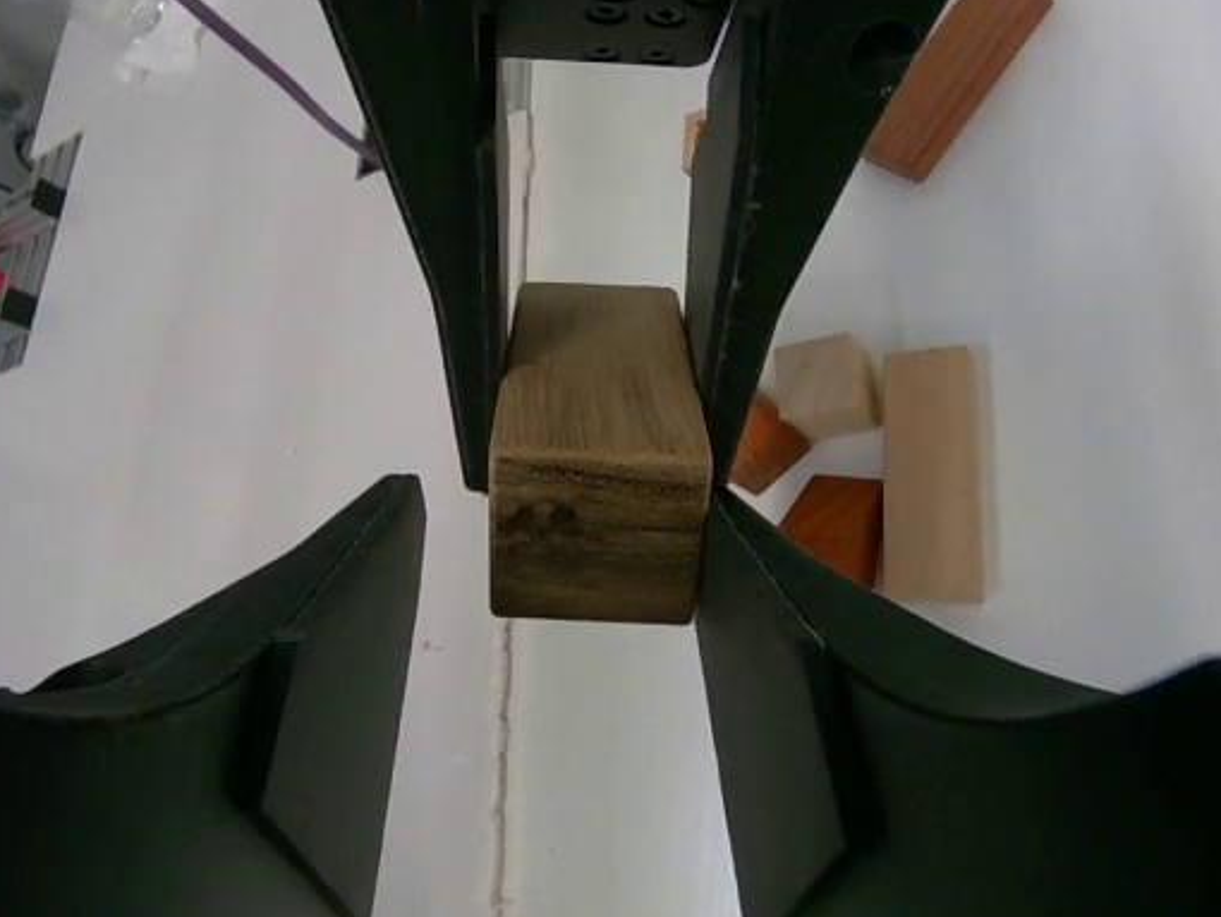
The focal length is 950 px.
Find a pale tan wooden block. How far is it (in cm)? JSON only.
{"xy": [932, 537], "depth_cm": 31.8}
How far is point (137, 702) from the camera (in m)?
0.067
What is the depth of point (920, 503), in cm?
32.4
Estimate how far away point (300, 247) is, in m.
0.598
